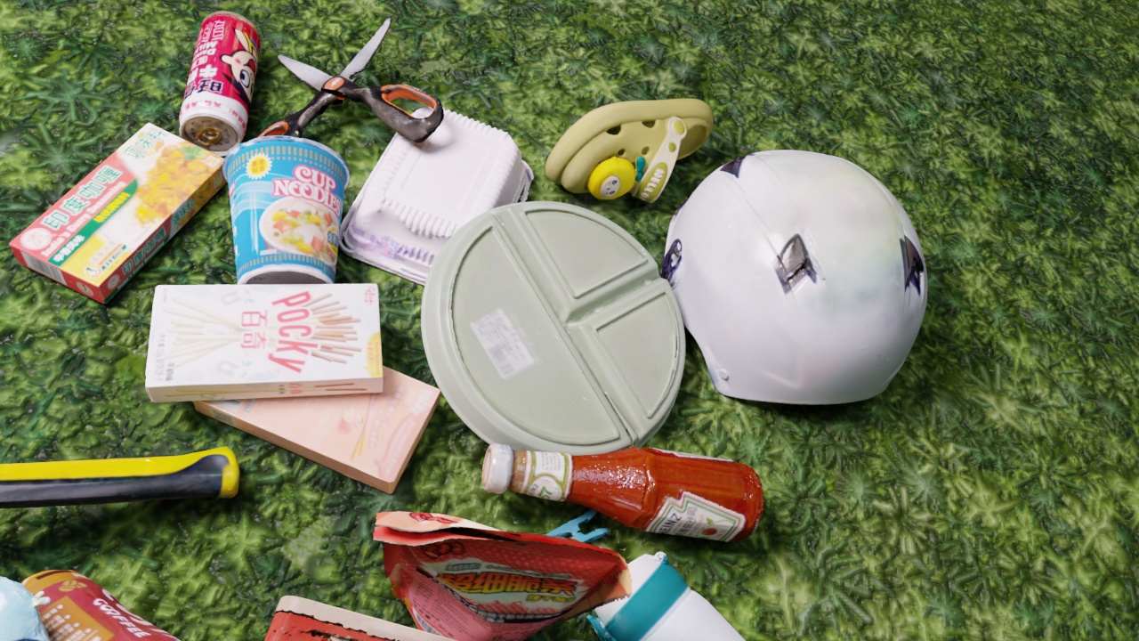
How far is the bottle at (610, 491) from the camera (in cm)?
59.5
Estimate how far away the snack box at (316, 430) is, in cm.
60.3
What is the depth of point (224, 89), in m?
0.70
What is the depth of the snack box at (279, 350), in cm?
59.0
